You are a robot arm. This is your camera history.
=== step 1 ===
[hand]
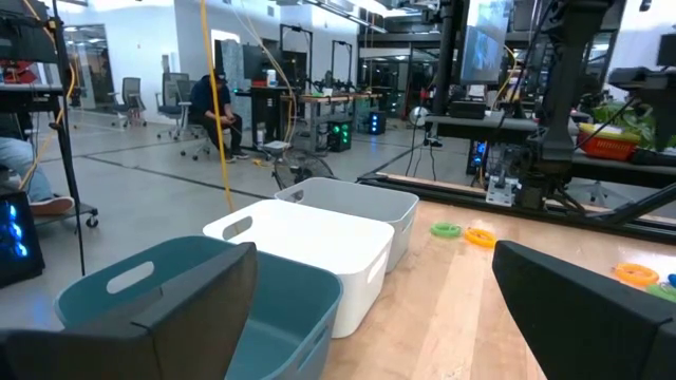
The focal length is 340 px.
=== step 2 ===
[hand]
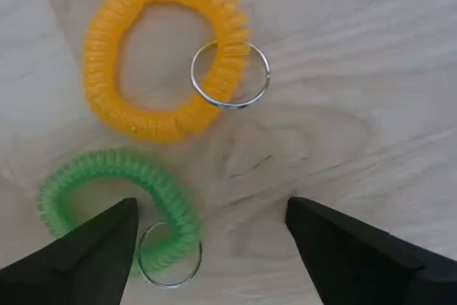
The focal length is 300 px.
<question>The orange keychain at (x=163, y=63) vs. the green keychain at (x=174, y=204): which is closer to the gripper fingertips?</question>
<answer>the green keychain</answer>
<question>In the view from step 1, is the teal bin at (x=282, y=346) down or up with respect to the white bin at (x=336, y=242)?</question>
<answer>down</answer>
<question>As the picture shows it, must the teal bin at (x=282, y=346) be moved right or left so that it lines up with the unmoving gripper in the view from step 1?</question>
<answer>right</answer>
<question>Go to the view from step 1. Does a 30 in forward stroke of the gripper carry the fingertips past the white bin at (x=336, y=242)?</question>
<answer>yes</answer>
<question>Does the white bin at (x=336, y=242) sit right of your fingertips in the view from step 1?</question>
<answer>no</answer>
